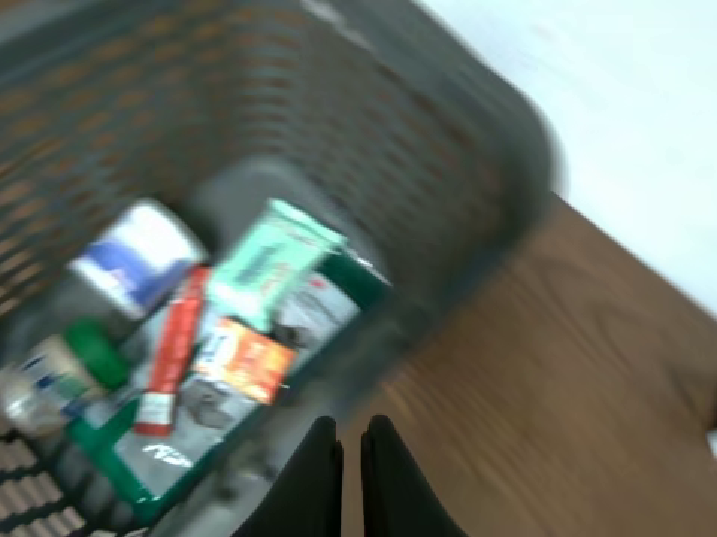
Please determine how far apart point (417, 151) and point (227, 70) are. In cm, please.
=> Approx. 18.4 cm.
Estimate how far from the lens point (438, 418) is. In cm, please.
=> Approx. 51.0 cm.
how much farther is point (563, 418) compared to point (227, 70)
In cm, please.
=> Approx. 11.1 cm.
